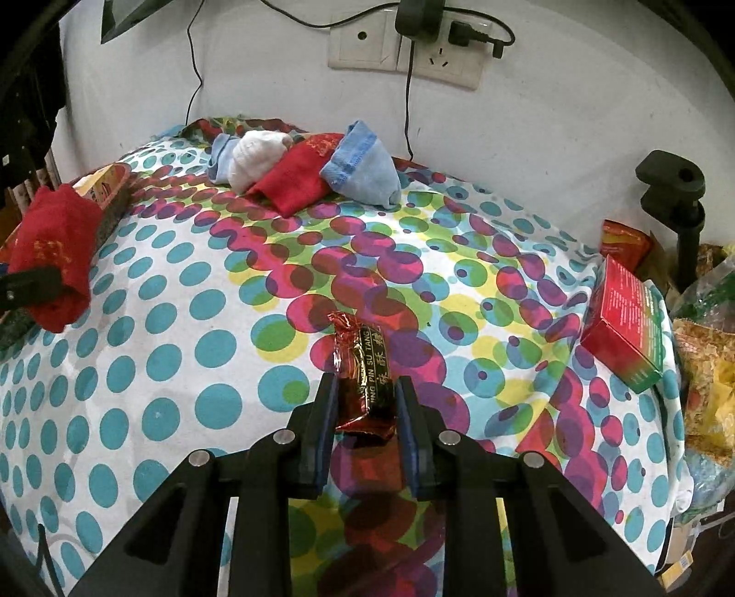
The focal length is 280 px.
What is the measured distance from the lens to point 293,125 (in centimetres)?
31.6

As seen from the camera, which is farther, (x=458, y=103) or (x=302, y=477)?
(x=458, y=103)

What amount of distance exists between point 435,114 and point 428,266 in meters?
0.19

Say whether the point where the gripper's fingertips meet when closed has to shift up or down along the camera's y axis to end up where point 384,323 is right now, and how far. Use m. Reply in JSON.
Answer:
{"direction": "up", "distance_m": 0.030}

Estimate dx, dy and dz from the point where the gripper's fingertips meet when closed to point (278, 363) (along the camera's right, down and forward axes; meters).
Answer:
(-0.046, -0.010, 0.007)

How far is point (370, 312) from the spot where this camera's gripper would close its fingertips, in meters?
0.05

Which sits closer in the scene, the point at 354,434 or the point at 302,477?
the point at 302,477

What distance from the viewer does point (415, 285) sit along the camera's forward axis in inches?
7.02

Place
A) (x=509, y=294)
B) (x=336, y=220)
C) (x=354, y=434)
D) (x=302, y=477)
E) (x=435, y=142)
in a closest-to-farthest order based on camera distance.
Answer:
(x=302, y=477)
(x=354, y=434)
(x=509, y=294)
(x=336, y=220)
(x=435, y=142)

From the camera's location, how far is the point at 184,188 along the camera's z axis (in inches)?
9.92

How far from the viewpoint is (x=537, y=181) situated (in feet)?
0.80

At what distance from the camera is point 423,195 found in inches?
9.57

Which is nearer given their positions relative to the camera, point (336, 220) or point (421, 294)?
point (421, 294)

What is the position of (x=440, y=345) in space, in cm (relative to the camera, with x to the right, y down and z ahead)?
(4.1, 1.9, 15.1)

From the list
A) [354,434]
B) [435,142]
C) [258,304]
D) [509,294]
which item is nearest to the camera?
[354,434]

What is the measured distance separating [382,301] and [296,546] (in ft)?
0.45

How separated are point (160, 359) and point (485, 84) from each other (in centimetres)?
35.3

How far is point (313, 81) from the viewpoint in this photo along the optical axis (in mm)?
260

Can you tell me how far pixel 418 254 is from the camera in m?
0.20

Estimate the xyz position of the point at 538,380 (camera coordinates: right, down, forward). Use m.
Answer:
(0.090, 0.037, 0.125)

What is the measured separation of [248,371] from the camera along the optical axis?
0.428 ft

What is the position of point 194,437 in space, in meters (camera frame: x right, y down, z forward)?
(-0.081, 0.059, 0.104)

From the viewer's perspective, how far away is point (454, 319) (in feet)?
0.54

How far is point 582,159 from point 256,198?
1.104 feet

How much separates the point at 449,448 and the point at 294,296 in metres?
0.12

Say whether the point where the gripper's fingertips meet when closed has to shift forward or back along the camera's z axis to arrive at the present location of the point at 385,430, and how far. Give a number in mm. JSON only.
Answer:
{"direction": "back", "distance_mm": 22}

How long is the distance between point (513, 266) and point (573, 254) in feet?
0.35
